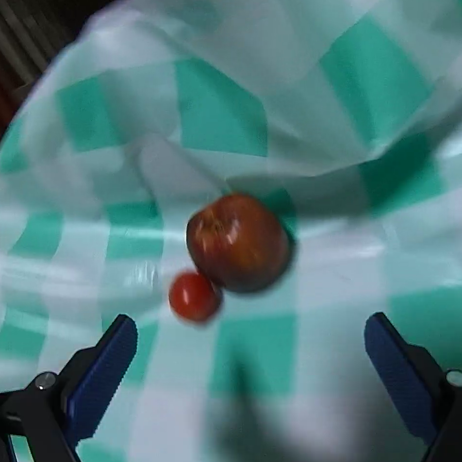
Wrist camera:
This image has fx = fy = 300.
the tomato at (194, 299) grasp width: 0.04 m
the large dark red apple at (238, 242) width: 0.06 m
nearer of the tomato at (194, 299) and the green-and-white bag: The green-and-white bag
